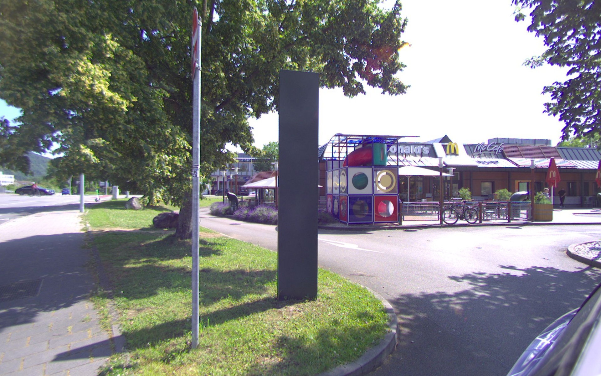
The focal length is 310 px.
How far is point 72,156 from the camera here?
3274 mm

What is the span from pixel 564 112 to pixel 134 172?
9.22 metres

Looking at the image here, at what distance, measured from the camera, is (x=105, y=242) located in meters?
7.25

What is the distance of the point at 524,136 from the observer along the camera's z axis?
29865 millimetres

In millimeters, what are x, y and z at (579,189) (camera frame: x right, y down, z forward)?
(25582, 397, 28038)

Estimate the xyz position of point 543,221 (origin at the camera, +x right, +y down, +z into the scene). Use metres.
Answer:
(11.47, 1.66, 14.44)

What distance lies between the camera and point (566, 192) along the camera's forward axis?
88.1 ft

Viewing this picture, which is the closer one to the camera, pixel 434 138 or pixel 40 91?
pixel 40 91

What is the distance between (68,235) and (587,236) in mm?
16765

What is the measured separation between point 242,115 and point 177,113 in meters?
1.76

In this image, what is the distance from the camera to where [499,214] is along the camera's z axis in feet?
55.5

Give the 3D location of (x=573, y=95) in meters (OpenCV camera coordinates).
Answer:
(6.74, -2.07, 7.55)

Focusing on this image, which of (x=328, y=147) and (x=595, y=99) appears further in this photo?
(x=328, y=147)

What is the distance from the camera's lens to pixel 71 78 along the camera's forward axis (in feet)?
11.3

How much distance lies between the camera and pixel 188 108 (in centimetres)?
632

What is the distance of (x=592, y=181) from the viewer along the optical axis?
28.3m

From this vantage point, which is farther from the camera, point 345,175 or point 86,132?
point 345,175

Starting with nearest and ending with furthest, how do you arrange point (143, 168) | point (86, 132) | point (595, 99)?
point (86, 132), point (143, 168), point (595, 99)

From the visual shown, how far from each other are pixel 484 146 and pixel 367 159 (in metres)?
16.8

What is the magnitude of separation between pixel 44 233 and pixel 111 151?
753cm

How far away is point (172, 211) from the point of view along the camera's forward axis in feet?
81.7

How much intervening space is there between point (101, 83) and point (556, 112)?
9.28 metres

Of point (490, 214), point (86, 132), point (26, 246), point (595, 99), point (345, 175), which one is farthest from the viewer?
point (490, 214)
